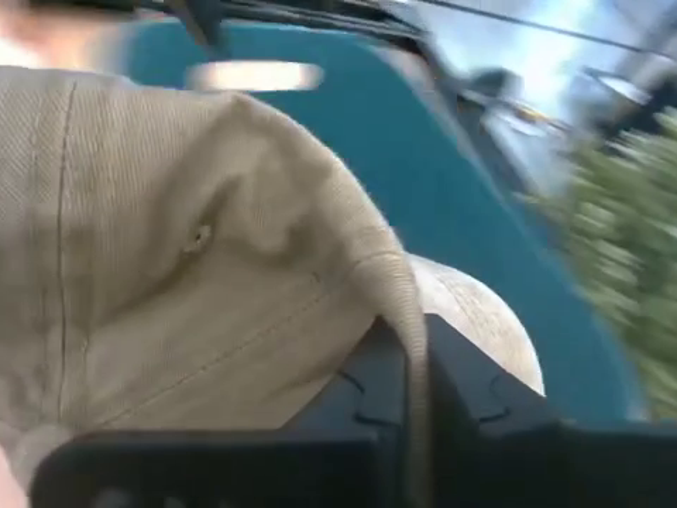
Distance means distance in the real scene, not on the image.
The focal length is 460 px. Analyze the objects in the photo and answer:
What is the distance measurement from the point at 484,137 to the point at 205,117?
0.446 metres

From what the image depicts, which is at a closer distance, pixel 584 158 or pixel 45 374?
pixel 45 374

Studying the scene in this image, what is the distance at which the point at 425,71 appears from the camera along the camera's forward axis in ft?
1.809

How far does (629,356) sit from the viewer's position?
21.2 cm

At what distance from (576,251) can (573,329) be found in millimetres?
45

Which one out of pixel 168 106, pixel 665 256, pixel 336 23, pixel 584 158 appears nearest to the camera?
pixel 168 106

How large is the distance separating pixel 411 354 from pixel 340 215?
3.5 centimetres

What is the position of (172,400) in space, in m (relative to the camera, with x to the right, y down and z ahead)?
(-0.043, 0.038, 0.122)

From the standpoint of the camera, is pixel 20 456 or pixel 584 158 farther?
pixel 584 158

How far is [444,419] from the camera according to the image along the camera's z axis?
0.074 m

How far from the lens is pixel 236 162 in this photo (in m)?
0.115

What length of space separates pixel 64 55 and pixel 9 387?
1.100ft

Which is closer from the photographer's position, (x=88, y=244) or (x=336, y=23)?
(x=88, y=244)

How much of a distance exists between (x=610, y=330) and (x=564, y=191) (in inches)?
3.82

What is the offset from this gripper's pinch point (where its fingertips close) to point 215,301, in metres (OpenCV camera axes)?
(-0.049, -0.007, 0.012)

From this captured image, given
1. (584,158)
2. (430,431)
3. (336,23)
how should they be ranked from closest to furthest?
(430,431) < (584,158) < (336,23)

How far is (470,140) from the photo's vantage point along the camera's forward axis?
1.621ft

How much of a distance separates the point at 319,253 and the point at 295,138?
0.028m

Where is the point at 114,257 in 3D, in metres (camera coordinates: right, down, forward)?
(-0.056, 0.001, 0.117)

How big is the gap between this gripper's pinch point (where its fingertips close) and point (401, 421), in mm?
47

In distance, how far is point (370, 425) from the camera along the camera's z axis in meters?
0.059

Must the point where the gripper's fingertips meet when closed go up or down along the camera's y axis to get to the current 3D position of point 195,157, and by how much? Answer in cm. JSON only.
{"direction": "up", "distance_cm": 4.2}

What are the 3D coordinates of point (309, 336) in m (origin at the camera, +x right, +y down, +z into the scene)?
(-0.007, 0.020, 0.113)

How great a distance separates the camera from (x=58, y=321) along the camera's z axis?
0.122 m

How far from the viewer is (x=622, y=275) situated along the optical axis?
0.223 m

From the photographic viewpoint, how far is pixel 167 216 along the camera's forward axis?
4.54 inches

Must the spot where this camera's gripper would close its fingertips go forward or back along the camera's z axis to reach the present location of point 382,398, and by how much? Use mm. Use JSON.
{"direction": "back", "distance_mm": 43}
